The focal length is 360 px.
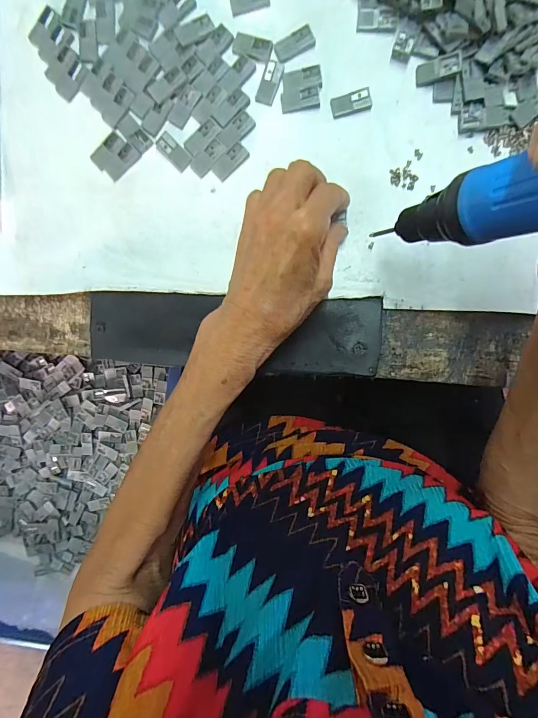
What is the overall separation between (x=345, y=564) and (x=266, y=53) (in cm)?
35.6

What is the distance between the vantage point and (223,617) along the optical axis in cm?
21.0

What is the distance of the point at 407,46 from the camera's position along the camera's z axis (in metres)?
0.254

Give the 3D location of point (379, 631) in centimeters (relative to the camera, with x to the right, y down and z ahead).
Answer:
(5.9, 14.4, 19.3)

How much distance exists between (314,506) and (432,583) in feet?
0.283

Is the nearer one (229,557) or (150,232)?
(229,557)

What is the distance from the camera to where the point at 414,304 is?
10.36 inches

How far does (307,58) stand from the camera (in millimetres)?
263

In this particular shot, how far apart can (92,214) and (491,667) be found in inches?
14.37

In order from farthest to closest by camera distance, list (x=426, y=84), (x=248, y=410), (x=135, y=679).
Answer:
1. (x=248, y=410)
2. (x=426, y=84)
3. (x=135, y=679)

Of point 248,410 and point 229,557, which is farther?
point 248,410

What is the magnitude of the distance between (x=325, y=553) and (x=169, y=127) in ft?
1.037

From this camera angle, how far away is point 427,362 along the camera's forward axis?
27.1 cm

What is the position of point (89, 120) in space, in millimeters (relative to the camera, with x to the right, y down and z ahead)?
(-134, -178, 273)

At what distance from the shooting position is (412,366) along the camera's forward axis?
10.69 inches

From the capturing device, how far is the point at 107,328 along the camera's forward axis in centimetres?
27.2

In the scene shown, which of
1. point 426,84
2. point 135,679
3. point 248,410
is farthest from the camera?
point 248,410

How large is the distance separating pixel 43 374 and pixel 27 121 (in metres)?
0.283

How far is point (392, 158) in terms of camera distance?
0.263 m

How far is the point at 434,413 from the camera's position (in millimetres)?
358

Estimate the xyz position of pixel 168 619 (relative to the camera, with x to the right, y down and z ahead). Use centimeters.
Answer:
(-5.2, 13.4, 18.8)

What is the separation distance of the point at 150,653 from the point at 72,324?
8.70 inches

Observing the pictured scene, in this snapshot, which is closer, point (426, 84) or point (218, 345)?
point (218, 345)
